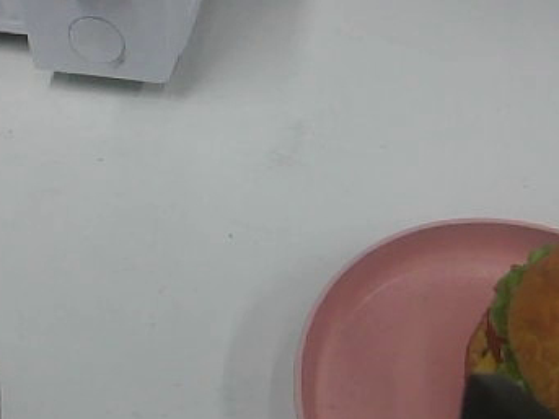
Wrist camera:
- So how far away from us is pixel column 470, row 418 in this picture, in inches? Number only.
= 4.7
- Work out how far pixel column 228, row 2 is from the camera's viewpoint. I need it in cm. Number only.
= 60.9
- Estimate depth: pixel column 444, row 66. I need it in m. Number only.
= 0.569
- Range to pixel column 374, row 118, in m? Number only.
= 0.532
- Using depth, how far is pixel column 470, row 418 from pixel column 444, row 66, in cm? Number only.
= 47.6
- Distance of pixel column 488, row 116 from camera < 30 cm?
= No.
